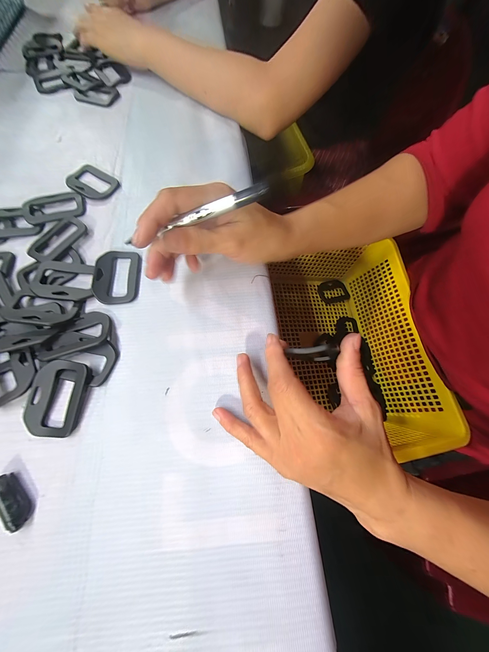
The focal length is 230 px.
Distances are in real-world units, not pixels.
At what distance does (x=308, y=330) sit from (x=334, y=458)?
26.3 cm

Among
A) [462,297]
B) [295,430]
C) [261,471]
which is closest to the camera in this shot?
[295,430]

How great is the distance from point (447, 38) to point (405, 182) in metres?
0.48

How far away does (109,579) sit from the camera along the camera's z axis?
15.8 cm

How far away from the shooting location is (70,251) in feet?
0.81

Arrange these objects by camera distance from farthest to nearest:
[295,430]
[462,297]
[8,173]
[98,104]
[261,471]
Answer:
[98,104] → [8,173] → [462,297] → [261,471] → [295,430]

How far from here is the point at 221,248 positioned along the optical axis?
182 millimetres

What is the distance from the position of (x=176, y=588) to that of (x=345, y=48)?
570 millimetres

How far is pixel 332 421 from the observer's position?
143mm

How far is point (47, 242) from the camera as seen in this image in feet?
0.81

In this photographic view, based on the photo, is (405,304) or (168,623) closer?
(168,623)

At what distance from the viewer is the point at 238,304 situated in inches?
9.08

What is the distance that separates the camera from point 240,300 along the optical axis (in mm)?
233

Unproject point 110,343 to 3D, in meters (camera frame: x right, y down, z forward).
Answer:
(-0.123, 0.016, 0.212)

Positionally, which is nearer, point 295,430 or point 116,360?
point 295,430

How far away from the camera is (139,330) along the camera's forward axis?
222 millimetres

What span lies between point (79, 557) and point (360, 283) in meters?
0.47

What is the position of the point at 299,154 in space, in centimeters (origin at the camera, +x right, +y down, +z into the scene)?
(12.5, -39.3, 52.8)

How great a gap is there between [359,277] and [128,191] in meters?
0.38

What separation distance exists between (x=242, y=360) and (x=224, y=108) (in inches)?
13.72

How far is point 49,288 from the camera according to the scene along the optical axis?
223 mm

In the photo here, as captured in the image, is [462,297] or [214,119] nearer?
[462,297]

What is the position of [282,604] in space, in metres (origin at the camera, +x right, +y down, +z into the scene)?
(0.025, 0.182, 0.151)
